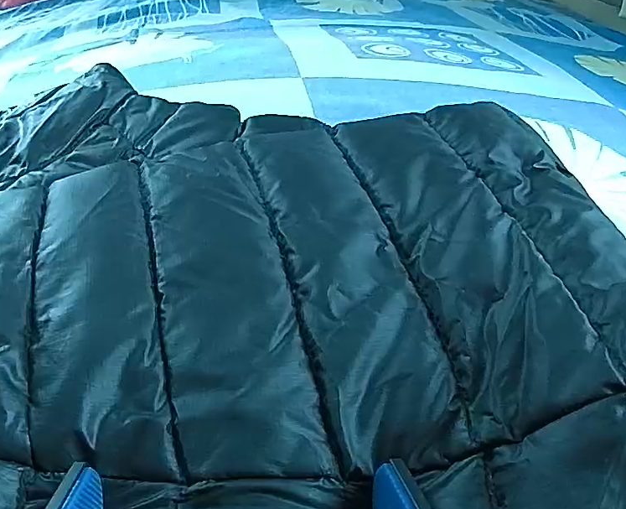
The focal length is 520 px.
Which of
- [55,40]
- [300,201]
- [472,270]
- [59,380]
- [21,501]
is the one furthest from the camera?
[55,40]

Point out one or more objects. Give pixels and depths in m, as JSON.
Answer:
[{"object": "black quilted puffer jacket", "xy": [239, 265], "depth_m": 0.148}, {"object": "bed", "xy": [490, 55], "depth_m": 0.436}]

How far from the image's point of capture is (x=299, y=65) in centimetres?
36.9

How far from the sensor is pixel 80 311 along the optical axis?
0.134 meters

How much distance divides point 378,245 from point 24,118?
21.2cm

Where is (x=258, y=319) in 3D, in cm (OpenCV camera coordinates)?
(-1.4, 1.7, 13.4)

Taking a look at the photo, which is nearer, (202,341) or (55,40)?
(202,341)

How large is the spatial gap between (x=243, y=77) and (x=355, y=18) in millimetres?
241

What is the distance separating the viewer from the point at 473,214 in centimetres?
16.0

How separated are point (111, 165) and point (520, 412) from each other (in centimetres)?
16.7

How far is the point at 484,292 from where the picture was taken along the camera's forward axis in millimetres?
138

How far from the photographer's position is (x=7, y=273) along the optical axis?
0.146m

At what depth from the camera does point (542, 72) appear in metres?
0.413

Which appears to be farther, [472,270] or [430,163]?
[430,163]

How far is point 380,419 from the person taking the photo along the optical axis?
4.45 inches

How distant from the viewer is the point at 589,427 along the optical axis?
0.103m

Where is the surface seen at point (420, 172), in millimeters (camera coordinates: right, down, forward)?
(38, -30, 179)

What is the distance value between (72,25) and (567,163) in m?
0.605
